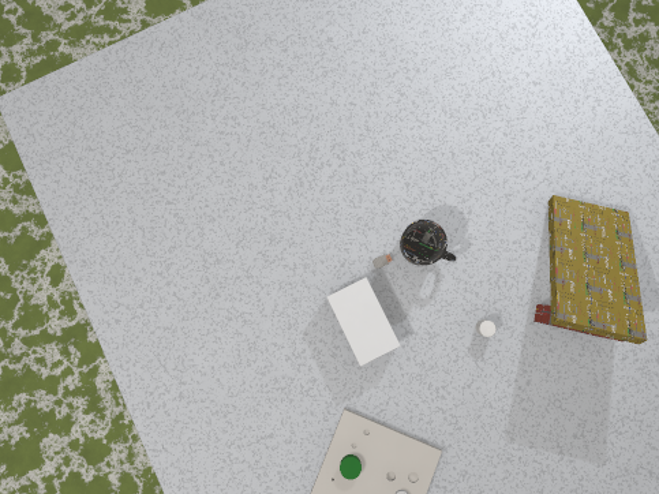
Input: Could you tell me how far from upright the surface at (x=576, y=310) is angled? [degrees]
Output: 65 deg
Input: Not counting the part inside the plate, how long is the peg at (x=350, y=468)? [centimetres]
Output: 1.2 centimeters
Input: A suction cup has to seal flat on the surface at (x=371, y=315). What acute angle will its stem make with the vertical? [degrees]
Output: 0 deg
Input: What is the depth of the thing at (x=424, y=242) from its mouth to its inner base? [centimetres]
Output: 7.3 centimeters
